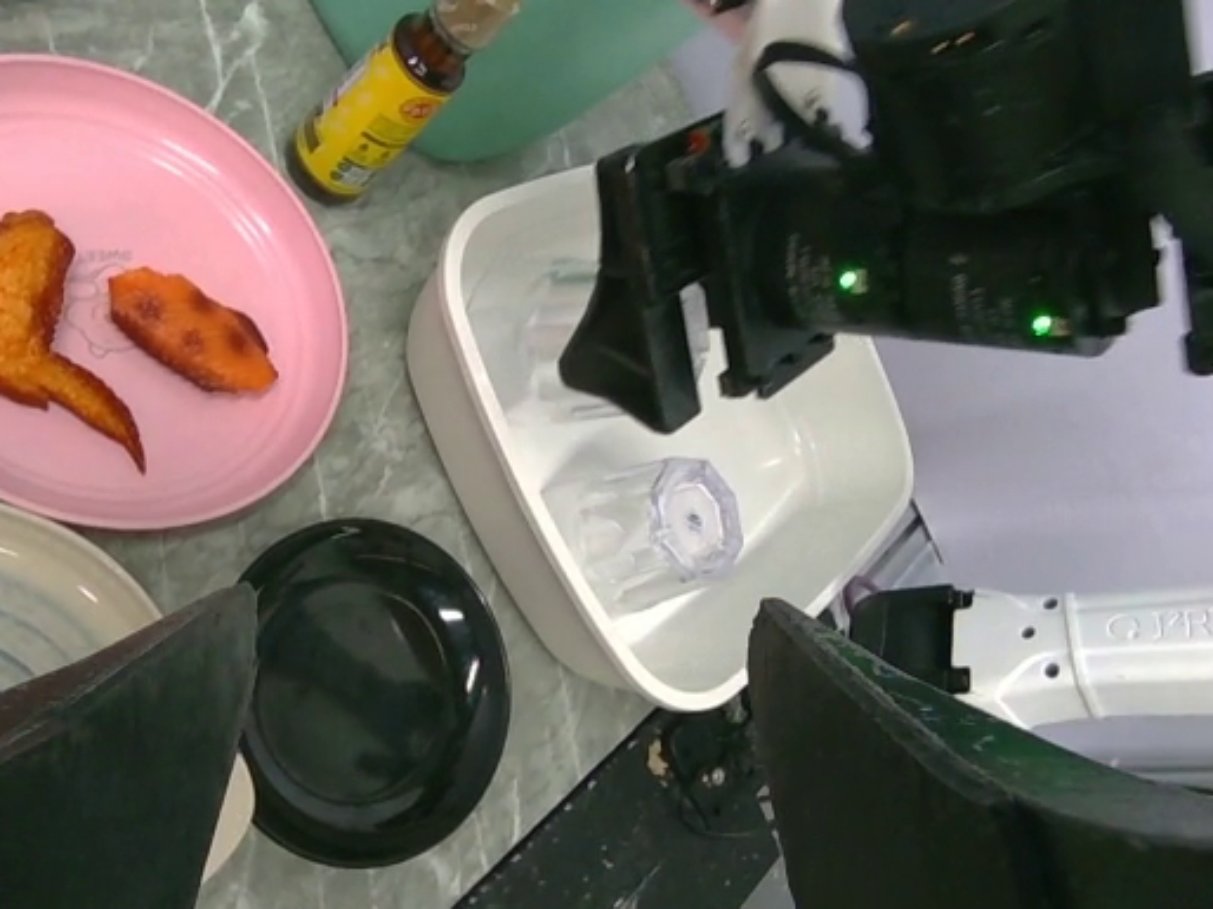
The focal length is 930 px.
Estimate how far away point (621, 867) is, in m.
0.49
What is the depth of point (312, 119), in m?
0.44
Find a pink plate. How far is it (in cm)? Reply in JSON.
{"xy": [140, 175], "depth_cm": 40.3}
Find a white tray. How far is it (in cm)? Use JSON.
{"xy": [815, 461], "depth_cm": 68.3}
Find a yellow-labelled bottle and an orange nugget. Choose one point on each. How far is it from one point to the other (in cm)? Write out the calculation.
Yellow-labelled bottle: pixel (385, 100), depth ≈ 40.7 cm
Orange nugget: pixel (192, 331), depth ≈ 38.4 cm
Gap across the image ≈ 13.1 cm
Depth gap = 40.7 − 38.4 = 2.3 cm
Distance = √(gap across the image² + depth gap²) = √(13.1² + 2.3²) = 13.3 cm
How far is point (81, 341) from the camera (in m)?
0.37
